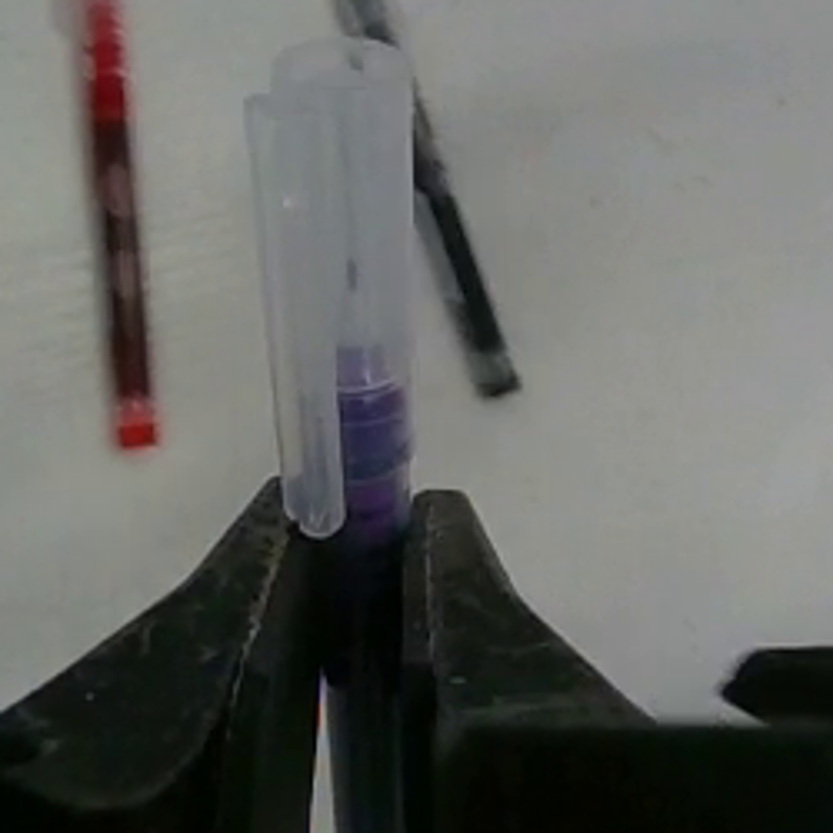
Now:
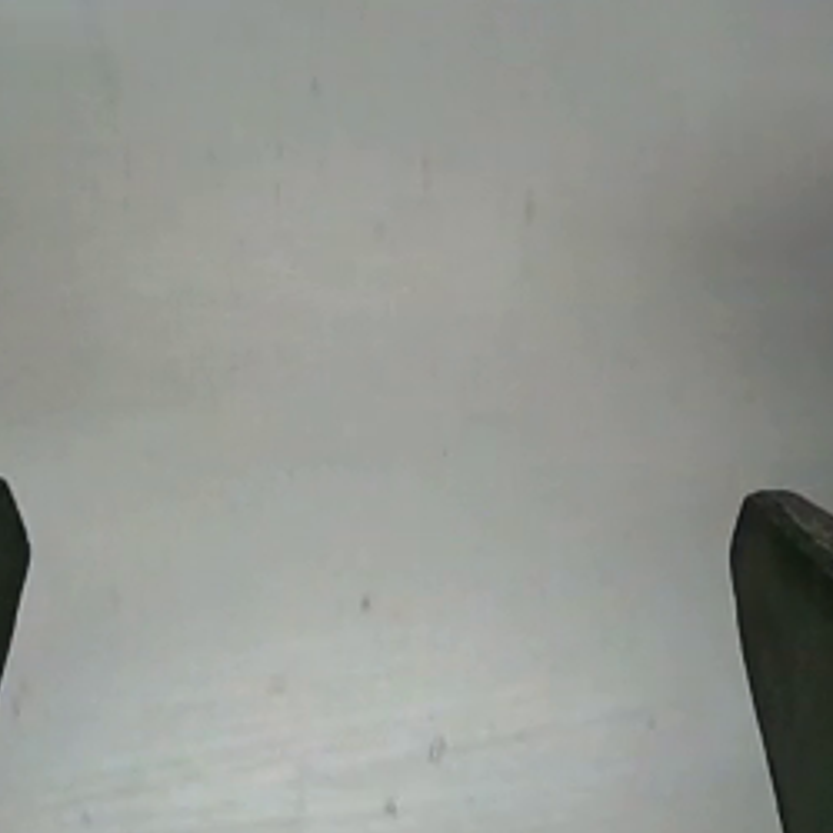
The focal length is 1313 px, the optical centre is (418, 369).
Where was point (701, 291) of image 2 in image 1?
out of view
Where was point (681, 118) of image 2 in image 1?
out of view
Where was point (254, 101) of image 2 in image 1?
out of view
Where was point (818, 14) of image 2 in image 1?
out of view
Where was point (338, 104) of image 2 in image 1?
out of view
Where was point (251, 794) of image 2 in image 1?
out of view
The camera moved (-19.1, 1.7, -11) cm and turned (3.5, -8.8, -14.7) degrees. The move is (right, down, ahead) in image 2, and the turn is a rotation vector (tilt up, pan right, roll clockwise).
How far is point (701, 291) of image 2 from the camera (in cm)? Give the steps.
Same point in image 1: out of view, so can't triangulate
Depth by eye ≈ 38.8 cm
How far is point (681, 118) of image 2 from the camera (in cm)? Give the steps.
Same point in image 1: out of view, so can't triangulate
Depth by eye ≈ 38.8 cm
